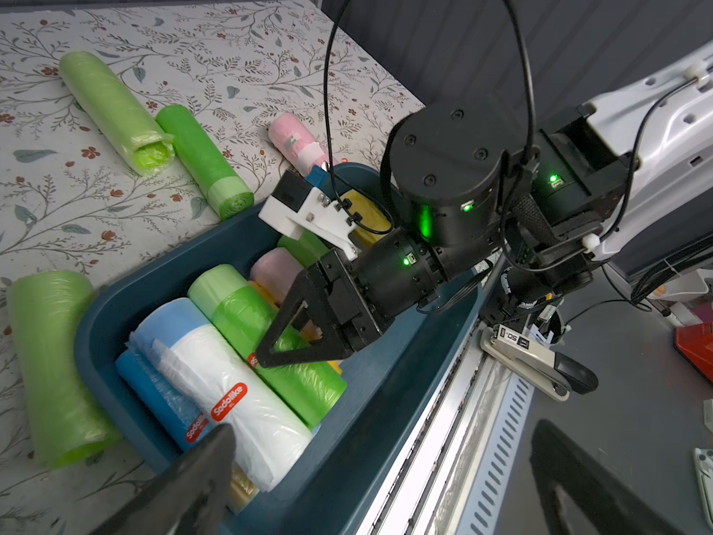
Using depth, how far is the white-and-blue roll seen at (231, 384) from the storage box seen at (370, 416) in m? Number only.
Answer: 0.157
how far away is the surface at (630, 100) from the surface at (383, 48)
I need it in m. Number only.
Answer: 0.693
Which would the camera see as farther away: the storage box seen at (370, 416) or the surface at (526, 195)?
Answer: storage box seen at (370, 416)
